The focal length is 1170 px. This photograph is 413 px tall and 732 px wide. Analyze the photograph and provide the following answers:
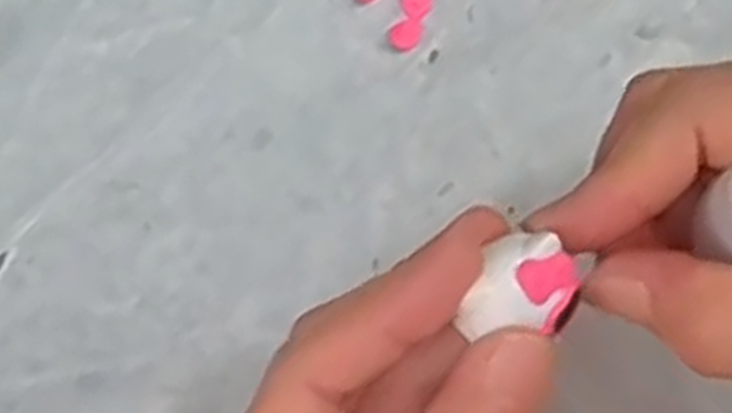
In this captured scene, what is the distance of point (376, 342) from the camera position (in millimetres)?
225

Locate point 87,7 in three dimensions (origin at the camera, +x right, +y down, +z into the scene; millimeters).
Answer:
(-90, -65, 374)

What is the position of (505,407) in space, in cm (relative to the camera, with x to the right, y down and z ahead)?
(2.6, 3.8, 22.4)

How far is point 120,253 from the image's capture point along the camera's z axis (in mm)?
352

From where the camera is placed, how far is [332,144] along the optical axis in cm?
35.7

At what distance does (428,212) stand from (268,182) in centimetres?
4.9

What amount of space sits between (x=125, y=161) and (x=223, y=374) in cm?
7.2

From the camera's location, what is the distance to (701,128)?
0.226m

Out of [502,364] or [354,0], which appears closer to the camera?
[502,364]

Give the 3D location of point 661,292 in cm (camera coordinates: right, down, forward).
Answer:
(5.7, 1.7, 22.8)

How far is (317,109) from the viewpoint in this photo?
14.16 inches

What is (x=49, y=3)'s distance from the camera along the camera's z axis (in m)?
0.374

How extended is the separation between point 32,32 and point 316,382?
198 mm

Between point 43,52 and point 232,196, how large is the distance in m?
0.079

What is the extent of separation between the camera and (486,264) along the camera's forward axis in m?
0.230

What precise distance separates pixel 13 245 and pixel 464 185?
0.450 ft

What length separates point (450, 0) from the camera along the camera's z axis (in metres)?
0.371

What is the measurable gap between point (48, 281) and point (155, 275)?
0.032 metres

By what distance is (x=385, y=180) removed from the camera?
35.5 cm

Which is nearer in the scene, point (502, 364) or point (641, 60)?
point (502, 364)
